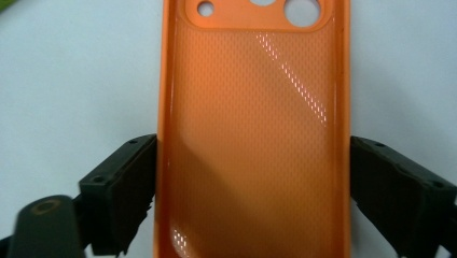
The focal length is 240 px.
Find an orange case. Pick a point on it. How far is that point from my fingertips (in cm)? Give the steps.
Where the fingertips would meet: at (247, 142), depth: about 11.2 cm
Orange case: at (252, 196), depth: about 8.4 cm
Ahead = object depth - fingertip depth = 8.4 - 11.2 = -2.8 cm
Right of the fingertips: about 0.0 cm
Down from the fingertips: about 1.8 cm
Straight-line distance = sqrt(ahead^2 + right^2 + down^2) = sqrt((-2.8)^2 + 0.0^2 + 1.8^2) = 3.3 cm
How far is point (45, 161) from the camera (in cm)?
10.3
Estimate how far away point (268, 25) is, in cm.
9.2
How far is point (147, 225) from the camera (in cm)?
8.7
